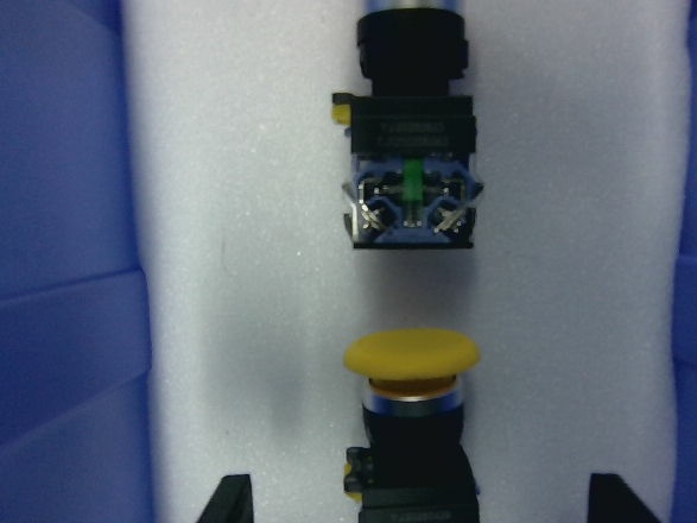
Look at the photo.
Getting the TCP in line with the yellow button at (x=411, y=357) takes 0.4 cm to the left and 3.8 cm up.
